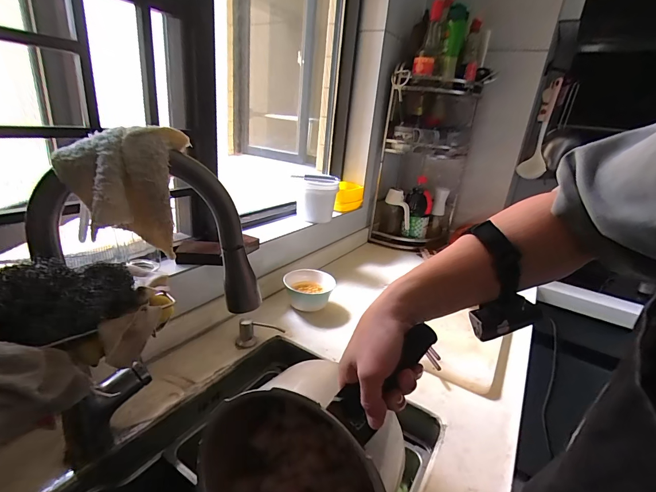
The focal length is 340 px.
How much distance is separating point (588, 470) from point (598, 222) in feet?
0.776

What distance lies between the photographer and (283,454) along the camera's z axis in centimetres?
48.2

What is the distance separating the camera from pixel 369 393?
32.4 cm

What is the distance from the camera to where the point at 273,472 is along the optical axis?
18.27 inches

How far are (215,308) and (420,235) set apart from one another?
83.1cm

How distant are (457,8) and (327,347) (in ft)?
3.650

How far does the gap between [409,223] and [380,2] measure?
0.863 metres

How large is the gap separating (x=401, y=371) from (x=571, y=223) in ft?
0.718

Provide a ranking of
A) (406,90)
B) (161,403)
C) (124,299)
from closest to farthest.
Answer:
(124,299) → (161,403) → (406,90)

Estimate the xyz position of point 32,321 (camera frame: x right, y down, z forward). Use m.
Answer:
(-0.248, 0.063, 0.287)

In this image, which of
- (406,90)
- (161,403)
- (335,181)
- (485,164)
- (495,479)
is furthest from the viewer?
(485,164)

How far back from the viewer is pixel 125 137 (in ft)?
1.064

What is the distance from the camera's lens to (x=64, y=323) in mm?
296

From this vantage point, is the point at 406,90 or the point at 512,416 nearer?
the point at 512,416

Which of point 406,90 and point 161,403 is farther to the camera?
point 406,90

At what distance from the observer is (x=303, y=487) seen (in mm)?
440

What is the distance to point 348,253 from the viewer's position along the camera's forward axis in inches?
47.79

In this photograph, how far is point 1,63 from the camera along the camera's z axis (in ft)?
2.197

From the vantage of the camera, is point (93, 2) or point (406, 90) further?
point (406, 90)

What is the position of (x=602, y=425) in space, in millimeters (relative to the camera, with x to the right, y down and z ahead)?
(115, 75, 143)

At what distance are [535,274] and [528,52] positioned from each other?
1.118 metres

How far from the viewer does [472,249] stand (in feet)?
1.169

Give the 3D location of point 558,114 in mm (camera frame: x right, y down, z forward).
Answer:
(808, -460, 1199)
